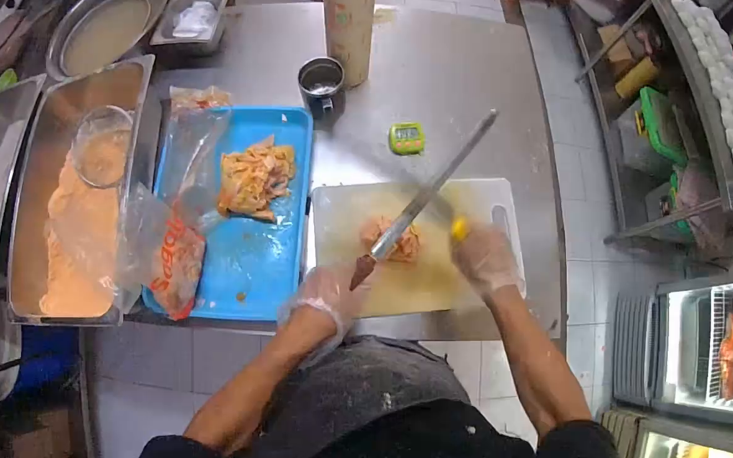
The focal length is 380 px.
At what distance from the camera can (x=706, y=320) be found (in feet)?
3.381

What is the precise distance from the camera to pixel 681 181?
1.264m

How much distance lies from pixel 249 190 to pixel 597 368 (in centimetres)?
165.6

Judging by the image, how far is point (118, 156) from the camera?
0.680m

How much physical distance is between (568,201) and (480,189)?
47.60 inches

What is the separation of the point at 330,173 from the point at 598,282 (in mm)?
1446

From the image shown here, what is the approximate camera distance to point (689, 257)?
117.7 centimetres

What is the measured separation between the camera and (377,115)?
77.6cm

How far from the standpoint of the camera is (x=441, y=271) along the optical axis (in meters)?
0.651

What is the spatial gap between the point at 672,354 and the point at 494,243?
4.432ft

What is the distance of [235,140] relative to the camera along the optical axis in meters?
0.699

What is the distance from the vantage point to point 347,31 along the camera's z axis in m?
0.613

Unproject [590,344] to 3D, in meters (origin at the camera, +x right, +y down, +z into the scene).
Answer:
(1.063, 0.533, 1.519)

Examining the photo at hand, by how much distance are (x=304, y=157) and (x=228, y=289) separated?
283 mm

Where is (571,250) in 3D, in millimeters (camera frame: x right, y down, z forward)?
(981, 91, 1637)

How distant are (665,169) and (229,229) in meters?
1.750

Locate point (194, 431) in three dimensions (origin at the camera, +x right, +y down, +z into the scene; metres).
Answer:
(-0.213, 0.243, 0.382)

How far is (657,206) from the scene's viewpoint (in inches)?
52.60
